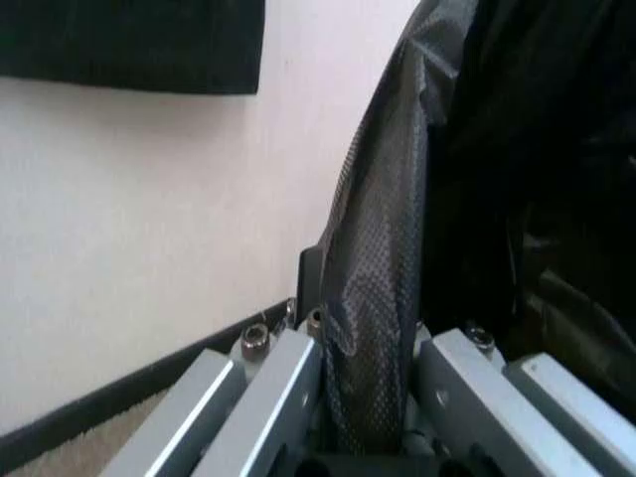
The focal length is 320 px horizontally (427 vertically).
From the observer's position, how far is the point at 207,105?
46.4cm

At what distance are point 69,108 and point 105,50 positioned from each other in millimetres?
74

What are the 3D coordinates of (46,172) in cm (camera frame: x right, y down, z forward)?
(-30.4, -5.7, 35.9)

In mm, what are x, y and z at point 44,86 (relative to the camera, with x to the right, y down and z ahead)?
(-285, -121, 334)

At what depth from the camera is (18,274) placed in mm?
376

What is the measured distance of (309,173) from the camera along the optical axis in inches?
25.68

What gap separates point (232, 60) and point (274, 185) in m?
0.211

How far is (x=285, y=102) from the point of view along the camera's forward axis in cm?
55.1

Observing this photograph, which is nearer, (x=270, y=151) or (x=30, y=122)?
(x=30, y=122)

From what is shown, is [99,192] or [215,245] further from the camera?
[215,245]

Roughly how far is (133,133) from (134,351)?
27.4 centimetres

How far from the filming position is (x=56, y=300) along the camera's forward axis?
415 mm

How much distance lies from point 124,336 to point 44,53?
0.321 meters

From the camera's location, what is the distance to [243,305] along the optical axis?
67.0 cm

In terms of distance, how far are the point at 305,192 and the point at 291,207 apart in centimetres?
3.8

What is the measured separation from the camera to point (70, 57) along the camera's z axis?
1.033 ft

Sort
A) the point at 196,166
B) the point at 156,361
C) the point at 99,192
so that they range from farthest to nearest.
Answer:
the point at 156,361 > the point at 196,166 > the point at 99,192

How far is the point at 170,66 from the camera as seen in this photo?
0.372 m

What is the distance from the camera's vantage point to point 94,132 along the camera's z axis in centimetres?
37.9

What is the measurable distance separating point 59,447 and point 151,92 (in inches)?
16.50

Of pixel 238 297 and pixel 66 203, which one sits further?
pixel 238 297

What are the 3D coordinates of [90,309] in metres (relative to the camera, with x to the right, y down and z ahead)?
(-0.318, 0.074, 0.452)

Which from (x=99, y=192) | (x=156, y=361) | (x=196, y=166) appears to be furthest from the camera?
(x=156, y=361)
